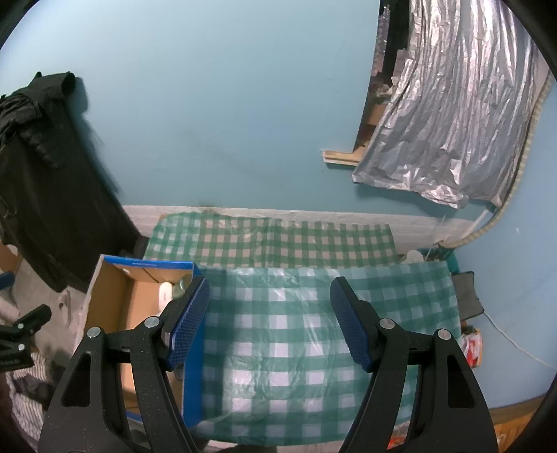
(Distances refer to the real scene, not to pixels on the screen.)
Point <112, 240> and point <148, 156> are 0.53 metres apart.
Between point <327, 152> and point <408, 289>, the object deeper in the scene is point <327, 152>.
From the camera's viewpoint, the closer of point <112, 240> and point <451, 182> is point <451, 182>.
Along the camera's viewing axis, point <148, 156> is 0.73 metres out.
Between point <141, 181> and point <323, 54>, the object deeper in the scene is point <141, 181>.
